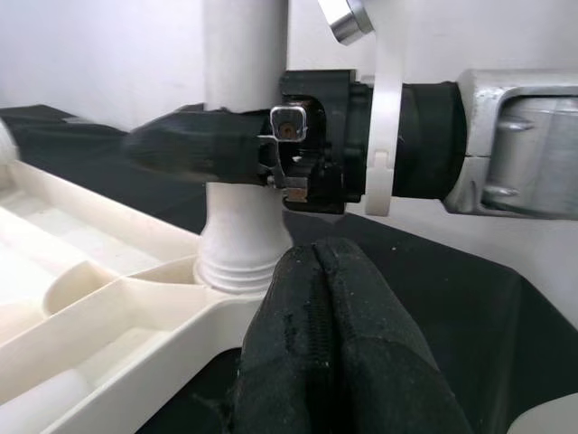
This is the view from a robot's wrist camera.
<question>How far does the camera sit from pixel x=368, y=288?</question>
<answer>Roughly 69 millimeters.</answer>
<question>Tell me which of pixel x=139, y=153 and pixel x=146, y=99 sits nearer to the lens.</question>
<answer>Pixel x=139, y=153.</answer>
<question>Along the viewing direction, how far away is pixel x=222, y=42?</question>
<answer>Roughly 135 millimeters.</answer>
<question>From where this photo was taken, how far away is pixel x=205, y=316?</question>
<answer>Roughly 185 millimeters.</answer>
<question>What's the camera depth reading for pixel x=365, y=89?</question>
<answer>Roughly 129 millimeters.</answer>
<question>depth from camera for pixel x=430, y=93</question>
<answer>Roughly 127 millimeters.</answer>
<question>I'm wondering how far pixel x=365, y=89 is from pixel x=430, y=93.</question>
<answer>Roughly 23 millimeters.</answer>
<question>distance from pixel x=368, y=288 to pixel x=139, y=153?</question>
<answer>Roughly 106 millimeters.</answer>
